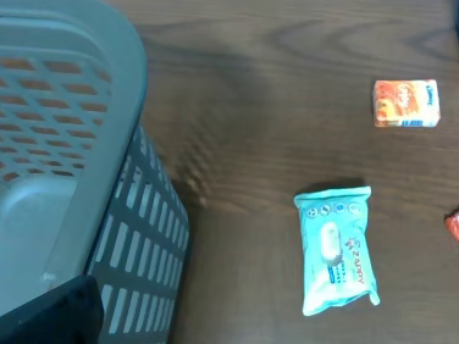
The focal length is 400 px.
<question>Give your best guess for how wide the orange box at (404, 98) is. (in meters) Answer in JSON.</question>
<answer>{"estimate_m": 0.076}</answer>
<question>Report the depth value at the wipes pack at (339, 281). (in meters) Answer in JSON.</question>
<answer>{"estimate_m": 0.392}</answer>
